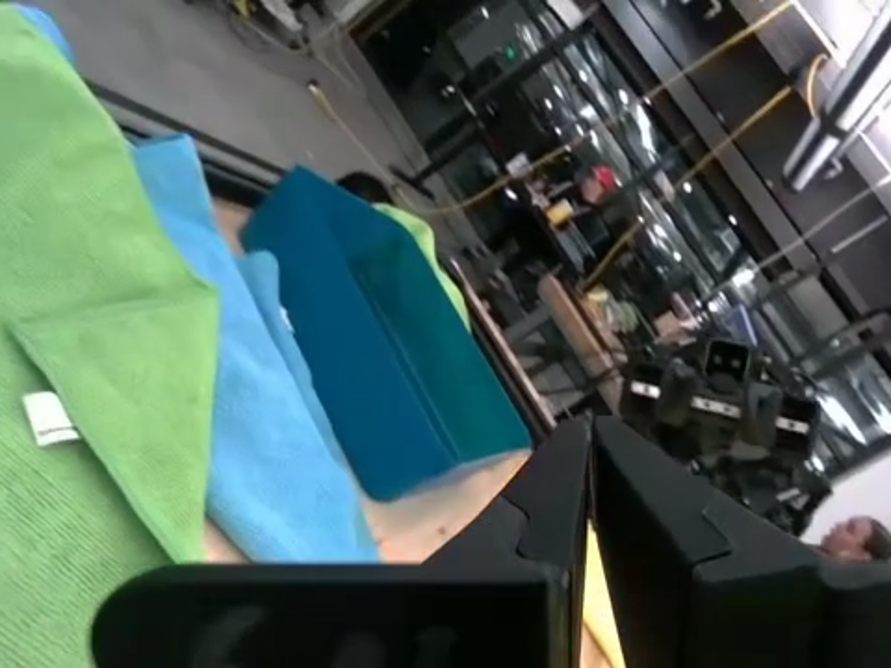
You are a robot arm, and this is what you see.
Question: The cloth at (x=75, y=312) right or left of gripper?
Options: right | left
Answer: left

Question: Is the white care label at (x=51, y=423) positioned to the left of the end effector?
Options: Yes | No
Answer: Yes

